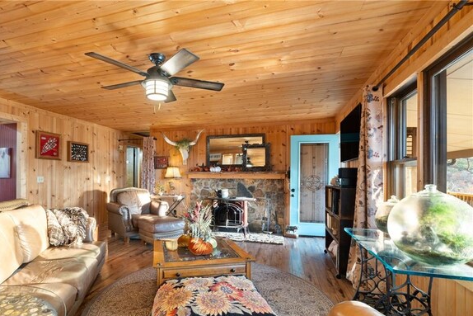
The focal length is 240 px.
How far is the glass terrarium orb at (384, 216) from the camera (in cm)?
178.2
